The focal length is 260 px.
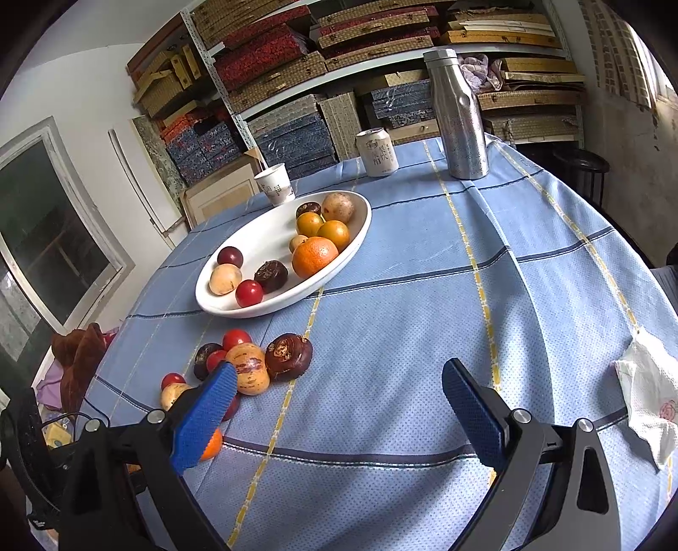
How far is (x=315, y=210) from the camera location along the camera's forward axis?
0.385 metres

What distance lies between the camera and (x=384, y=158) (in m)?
0.430

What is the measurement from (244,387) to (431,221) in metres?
0.268

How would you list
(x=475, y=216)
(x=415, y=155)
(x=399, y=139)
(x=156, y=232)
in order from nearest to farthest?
(x=475, y=216), (x=415, y=155), (x=399, y=139), (x=156, y=232)

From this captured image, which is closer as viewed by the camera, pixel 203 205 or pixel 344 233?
pixel 344 233

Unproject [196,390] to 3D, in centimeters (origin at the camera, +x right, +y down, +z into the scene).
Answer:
(-5.4, 3.8, 8.2)

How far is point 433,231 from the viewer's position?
28.3cm

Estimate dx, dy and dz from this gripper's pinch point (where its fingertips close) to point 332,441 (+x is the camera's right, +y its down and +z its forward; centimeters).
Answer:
(-0.7, 6.6, 2.6)

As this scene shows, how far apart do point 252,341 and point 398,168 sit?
41.9 cm

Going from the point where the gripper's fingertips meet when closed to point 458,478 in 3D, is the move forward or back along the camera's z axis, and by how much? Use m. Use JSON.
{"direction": "back", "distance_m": 0.028}

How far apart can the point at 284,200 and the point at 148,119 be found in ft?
5.263

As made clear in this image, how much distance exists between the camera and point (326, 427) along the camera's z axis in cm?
16.4

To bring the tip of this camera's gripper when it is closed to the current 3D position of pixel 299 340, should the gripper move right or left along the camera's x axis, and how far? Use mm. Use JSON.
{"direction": "left", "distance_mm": 35}

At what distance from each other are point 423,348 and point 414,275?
8.3 cm

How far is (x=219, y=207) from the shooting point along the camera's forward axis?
54.48 inches

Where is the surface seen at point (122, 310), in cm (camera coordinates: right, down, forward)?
(-117.0, 11.4, 103.4)

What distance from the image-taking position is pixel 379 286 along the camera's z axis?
0.819 feet

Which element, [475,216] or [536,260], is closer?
[536,260]

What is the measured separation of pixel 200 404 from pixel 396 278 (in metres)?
0.207

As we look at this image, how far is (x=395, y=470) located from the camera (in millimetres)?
125

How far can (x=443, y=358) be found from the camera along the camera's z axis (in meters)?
0.170

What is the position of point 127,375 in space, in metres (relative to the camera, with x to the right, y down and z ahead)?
(-0.345, 0.139, 0.299)

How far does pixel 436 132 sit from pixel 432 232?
1119 mm

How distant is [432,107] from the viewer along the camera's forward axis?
1.019ft

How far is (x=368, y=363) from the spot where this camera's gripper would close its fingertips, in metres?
0.070

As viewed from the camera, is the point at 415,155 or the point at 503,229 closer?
the point at 503,229

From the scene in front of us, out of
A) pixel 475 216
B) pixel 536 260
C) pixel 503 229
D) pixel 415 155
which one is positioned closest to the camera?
pixel 536 260
